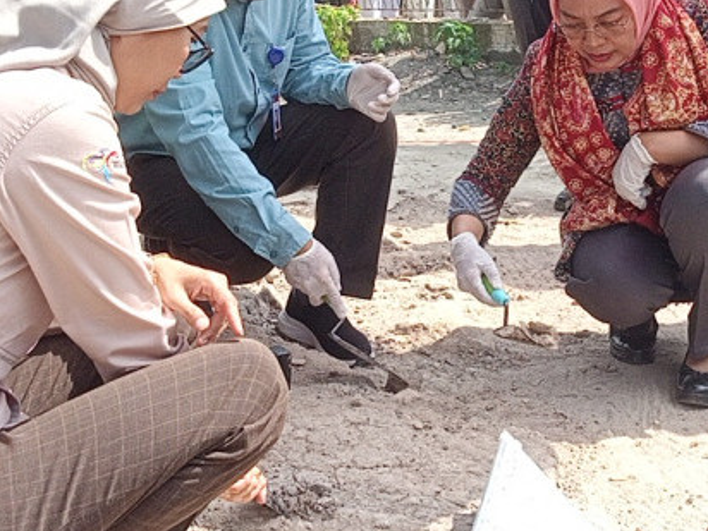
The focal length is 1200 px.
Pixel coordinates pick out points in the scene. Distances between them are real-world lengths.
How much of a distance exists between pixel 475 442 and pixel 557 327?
948 millimetres

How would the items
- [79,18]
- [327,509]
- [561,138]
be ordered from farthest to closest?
[561,138]
[327,509]
[79,18]

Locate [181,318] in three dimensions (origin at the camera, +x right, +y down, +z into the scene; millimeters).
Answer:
(-327, 101, 2335)

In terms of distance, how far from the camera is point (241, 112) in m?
3.46

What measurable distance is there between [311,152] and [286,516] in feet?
4.03

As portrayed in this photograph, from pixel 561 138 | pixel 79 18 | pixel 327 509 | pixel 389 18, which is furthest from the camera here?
pixel 389 18

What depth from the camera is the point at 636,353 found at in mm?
3516

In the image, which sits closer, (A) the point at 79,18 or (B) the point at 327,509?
(A) the point at 79,18

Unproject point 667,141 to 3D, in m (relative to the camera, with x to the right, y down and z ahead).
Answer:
(0.81, -0.32, 3.06)

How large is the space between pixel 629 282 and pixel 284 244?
91cm

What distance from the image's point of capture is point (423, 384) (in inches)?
137

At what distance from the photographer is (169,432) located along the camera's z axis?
1.93 m

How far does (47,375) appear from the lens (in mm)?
2237

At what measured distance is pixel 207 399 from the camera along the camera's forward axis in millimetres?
1976

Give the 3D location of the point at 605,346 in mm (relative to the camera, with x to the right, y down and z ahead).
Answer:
(783, 252, 3718)

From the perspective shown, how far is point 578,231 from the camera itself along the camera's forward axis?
10.8 ft

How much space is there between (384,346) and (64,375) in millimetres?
1627

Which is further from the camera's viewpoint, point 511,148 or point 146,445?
point 511,148

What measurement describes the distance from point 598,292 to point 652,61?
628mm

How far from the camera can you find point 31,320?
189 centimetres

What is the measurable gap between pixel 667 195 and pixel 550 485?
3.22ft

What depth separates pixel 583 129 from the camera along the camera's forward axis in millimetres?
3165

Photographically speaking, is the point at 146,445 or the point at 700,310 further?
the point at 700,310
